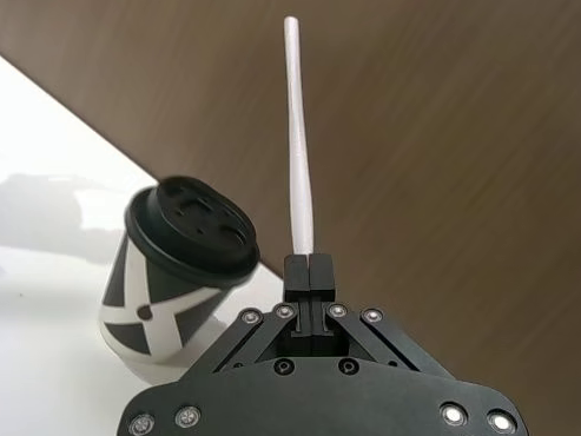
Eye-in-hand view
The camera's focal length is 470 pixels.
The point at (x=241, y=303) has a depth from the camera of 0.42 m.
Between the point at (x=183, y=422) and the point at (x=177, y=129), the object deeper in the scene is the point at (x=177, y=129).
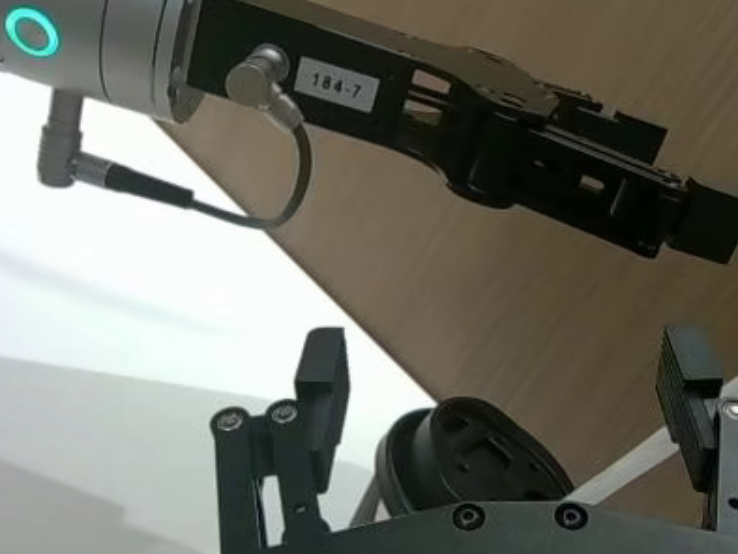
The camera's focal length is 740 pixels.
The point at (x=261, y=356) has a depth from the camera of 0.48 m.
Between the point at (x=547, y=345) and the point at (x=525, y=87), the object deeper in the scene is the point at (x=547, y=345).
